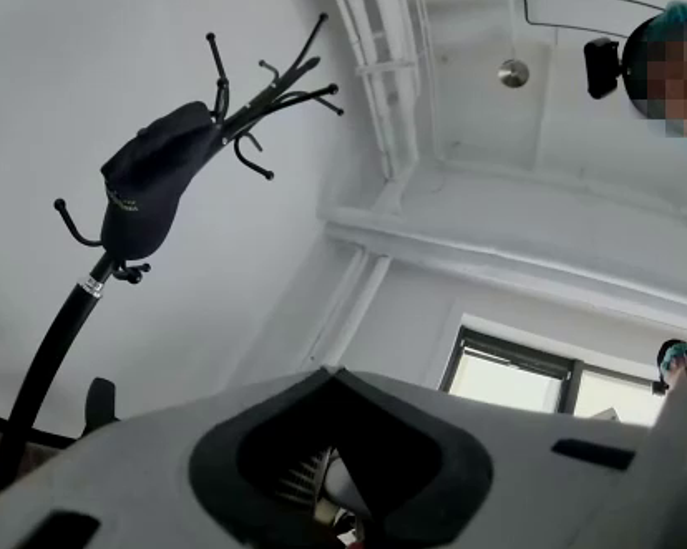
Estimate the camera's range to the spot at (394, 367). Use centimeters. 156.7 cm
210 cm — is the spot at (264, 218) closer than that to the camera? yes
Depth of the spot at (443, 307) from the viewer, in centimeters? 169.2 cm
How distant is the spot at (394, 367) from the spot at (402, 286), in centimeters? 57.6 cm
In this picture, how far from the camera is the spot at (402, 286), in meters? 1.813 m
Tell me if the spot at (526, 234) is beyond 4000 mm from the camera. no
